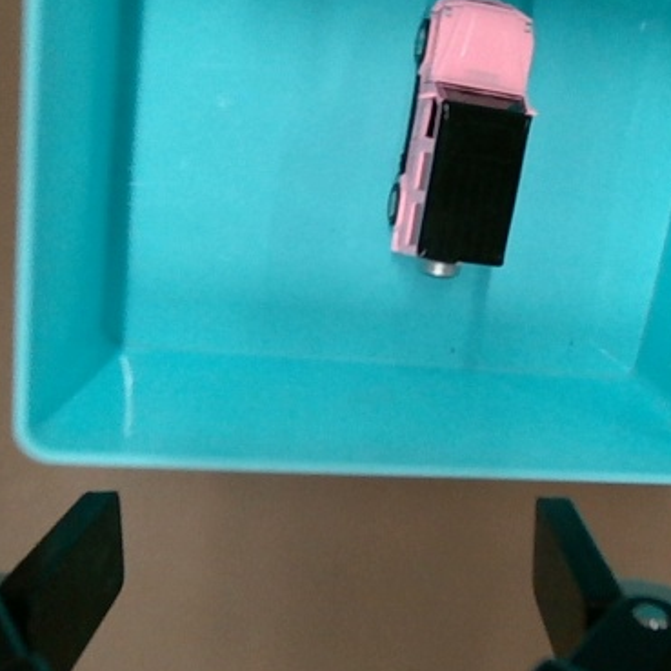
(1) Check the wrist cam and decide if the hand goes up or down to aim at the turquoise bin @ [79, 179]. Answer in a sentence.
Solution: Go up.
(2) Given the gripper's current pointing direction, how far ahead of the fingertips is the pink jeep toy @ [464, 133] in inches? Tell me briefly.
Solution: Still 6.6 inches.
(3) How far ahead along the tool axis is the turquoise bin @ [79, 179] from the TCP in inches? Answer in a sentence.
Solution: That'd be 5.4 inches.
(4) With respect to the gripper, is the pink jeep toy @ [464, 133] located on the left or on the right? Tell me briefly.
Solution: Right, as far as I can tell.
(5) Should the end effector go left or right so it's aligned with the turquoise bin @ [79, 179]? Answer in a sentence.
Solution: I'd say left.
